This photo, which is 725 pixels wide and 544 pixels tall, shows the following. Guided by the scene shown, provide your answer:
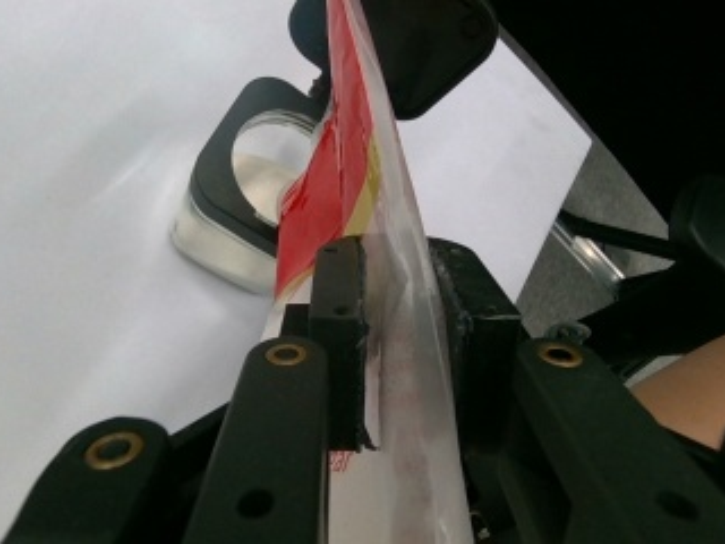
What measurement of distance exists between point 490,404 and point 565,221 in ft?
4.646

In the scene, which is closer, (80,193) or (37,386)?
(37,386)

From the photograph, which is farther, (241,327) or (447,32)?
(241,327)

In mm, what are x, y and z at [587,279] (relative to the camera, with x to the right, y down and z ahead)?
(634, 23, 1410)

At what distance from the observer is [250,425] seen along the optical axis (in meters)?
0.061

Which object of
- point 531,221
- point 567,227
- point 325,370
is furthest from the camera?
point 567,227

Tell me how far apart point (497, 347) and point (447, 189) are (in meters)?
0.296

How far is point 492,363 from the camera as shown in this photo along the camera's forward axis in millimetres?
81

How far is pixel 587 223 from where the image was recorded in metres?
1.360

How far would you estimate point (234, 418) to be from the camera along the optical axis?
2.43 inches

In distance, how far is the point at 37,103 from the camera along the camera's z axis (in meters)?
0.246

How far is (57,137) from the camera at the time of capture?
0.812ft

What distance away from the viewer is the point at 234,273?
0.255 meters

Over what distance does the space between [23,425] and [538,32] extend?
4.118 ft

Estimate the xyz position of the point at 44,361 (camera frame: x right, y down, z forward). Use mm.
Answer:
(-150, 42, 223)

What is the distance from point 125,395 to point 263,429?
0.688ft

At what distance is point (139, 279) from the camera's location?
9.89 inches

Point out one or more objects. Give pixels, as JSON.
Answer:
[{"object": "container", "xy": [239, 171]}, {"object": "film", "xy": [361, 191]}]
